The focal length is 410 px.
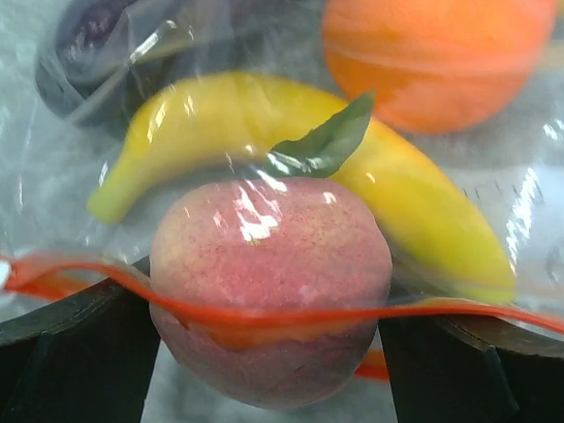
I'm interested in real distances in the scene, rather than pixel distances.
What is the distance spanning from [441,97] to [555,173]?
0.07 meters

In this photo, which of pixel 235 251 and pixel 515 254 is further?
pixel 515 254

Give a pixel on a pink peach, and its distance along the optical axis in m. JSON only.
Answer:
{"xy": [268, 267], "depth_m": 0.100}

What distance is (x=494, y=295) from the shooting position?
147 mm

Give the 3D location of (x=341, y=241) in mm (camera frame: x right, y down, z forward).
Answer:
(15, 8, 102)

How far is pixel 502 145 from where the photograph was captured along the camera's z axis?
0.17 m

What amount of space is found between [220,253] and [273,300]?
0.68 inches

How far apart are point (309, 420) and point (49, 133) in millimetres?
170

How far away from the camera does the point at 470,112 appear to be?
0.474 ft

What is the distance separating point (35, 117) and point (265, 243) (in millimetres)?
152

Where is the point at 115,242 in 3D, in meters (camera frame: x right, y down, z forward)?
(-0.072, 0.013, 0.177)

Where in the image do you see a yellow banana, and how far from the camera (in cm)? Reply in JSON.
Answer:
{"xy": [381, 179], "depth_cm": 13.5}

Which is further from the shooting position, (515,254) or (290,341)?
(515,254)

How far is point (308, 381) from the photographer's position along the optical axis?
107mm

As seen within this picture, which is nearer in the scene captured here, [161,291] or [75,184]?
[161,291]

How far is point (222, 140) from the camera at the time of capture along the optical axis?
6.18 inches

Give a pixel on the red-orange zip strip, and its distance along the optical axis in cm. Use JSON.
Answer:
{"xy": [486, 307], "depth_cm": 9.2}

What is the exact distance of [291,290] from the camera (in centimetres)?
9.8

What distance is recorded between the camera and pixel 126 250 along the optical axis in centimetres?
17.6

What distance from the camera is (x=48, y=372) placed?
0.239 ft
